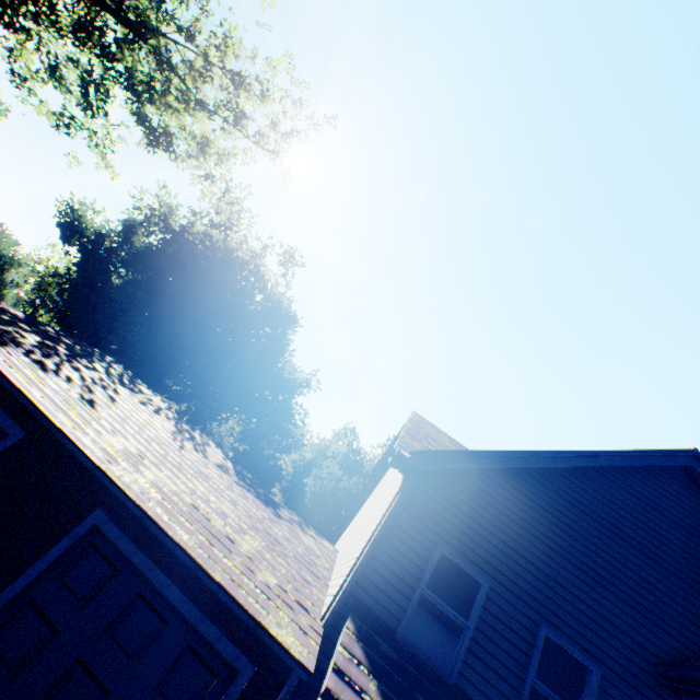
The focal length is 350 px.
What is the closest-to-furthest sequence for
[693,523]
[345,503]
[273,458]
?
[693,523] < [345,503] < [273,458]

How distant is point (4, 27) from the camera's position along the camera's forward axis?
8289 mm

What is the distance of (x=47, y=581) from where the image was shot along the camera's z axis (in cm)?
518

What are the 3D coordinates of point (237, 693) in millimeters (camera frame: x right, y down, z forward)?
(-1540, 4726, 4809)

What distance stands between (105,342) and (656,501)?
3751 centimetres

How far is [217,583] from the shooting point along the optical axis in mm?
4453

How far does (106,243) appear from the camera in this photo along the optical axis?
32000mm

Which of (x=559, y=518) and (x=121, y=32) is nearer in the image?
(x=559, y=518)

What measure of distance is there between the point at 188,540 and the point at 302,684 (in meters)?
2.64

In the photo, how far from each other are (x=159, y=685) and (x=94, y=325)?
30.4m

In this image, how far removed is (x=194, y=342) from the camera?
34.8 m

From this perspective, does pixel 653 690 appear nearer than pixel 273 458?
Yes

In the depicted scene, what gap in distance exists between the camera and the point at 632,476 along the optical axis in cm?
788

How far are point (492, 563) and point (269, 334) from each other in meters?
34.9

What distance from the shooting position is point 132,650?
4.92 meters

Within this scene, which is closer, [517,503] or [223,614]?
[223,614]

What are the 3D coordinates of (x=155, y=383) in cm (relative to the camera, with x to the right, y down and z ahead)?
(-1907, 328, 3438)

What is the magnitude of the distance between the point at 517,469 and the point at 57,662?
26.9ft

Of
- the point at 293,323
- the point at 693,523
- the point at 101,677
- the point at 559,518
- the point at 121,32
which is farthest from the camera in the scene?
the point at 293,323

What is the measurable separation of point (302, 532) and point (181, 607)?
4581 millimetres

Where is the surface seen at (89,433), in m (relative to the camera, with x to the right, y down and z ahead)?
(-4.18, 1.34, 5.61)

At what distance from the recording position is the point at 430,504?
6.74 meters

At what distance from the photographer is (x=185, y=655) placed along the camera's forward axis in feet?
16.3
